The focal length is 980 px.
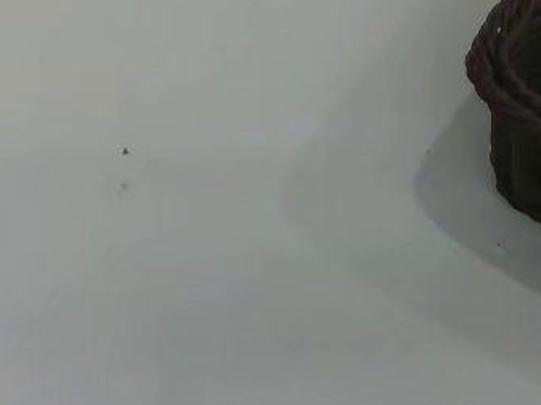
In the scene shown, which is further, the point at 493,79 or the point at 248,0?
the point at 248,0

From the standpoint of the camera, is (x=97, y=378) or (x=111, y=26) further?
(x=111, y=26)

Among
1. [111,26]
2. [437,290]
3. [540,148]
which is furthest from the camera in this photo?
[111,26]

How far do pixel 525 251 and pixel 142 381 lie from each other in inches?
7.54

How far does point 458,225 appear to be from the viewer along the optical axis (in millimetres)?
480

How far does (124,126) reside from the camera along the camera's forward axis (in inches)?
20.30

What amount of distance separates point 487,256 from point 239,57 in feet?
0.57

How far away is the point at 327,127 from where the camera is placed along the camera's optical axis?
0.51 meters

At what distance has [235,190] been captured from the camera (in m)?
0.49

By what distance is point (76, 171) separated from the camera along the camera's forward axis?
50.2cm

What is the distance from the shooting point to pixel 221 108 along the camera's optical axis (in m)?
0.52

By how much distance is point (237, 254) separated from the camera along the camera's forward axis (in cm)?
47.5

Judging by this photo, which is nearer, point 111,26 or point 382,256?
point 382,256

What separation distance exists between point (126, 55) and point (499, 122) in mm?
223

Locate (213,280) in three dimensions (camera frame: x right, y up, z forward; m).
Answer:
(-0.027, -0.037, 0.468)

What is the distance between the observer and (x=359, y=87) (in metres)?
0.52

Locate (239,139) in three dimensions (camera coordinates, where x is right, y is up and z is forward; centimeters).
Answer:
(-1.6, 3.3, 51.0)

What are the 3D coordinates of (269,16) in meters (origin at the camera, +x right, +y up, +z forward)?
(0.000, 0.102, 0.550)

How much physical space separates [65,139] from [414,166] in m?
0.18

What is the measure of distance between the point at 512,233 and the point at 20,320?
0.24 metres

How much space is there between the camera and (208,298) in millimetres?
464

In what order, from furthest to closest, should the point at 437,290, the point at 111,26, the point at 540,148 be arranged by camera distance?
the point at 111,26
the point at 437,290
the point at 540,148

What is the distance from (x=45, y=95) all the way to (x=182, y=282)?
0.14 meters
